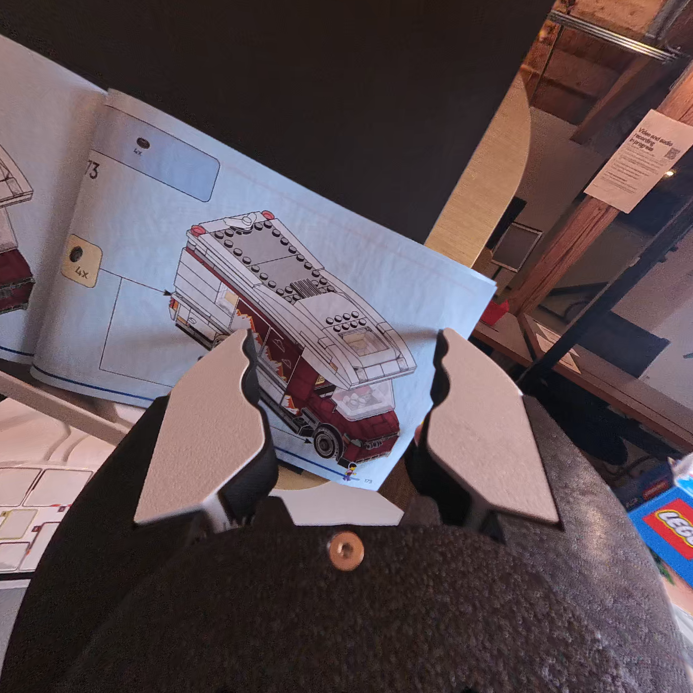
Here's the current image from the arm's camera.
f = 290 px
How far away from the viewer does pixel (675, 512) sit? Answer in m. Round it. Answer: Looks like 0.21 m.
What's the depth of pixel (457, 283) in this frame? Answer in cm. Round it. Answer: 13 cm.
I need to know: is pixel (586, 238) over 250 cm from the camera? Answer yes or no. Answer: No.
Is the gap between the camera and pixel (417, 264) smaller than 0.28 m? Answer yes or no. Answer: Yes.
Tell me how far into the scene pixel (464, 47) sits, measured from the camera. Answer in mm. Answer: Its depth is about 115 mm.
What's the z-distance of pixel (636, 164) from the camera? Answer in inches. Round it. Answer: Its depth is about 65 in.
